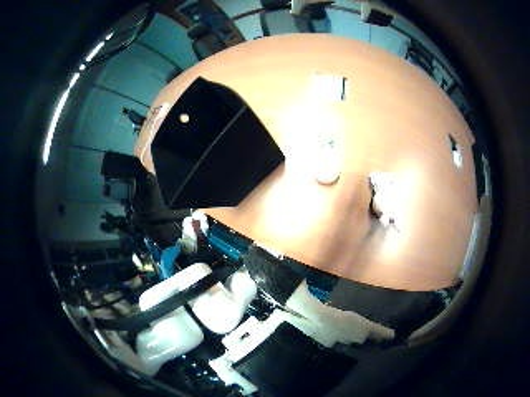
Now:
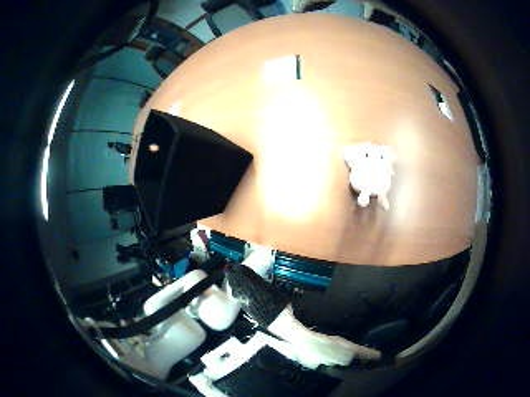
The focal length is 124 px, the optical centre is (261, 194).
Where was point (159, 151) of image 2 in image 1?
[189, 125]
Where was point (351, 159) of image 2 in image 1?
[377, 184]
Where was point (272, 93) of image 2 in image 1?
[313, 104]
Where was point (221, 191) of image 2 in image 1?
[245, 183]
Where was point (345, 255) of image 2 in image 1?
[349, 270]
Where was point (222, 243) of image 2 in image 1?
[223, 238]
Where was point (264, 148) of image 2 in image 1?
[296, 152]
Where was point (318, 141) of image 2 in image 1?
[348, 160]
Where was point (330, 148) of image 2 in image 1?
[357, 168]
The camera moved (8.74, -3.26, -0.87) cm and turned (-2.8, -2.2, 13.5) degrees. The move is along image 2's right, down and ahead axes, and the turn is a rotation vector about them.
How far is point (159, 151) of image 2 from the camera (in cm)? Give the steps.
Same point in image 1: (189, 125)
Lens distortion: too large to triangulate
Estimated depth ≈ 38.3 cm
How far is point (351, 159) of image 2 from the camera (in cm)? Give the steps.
Same point in image 1: (377, 184)
Lens distortion: too large to triangulate
Estimated depth ≈ 26.6 cm
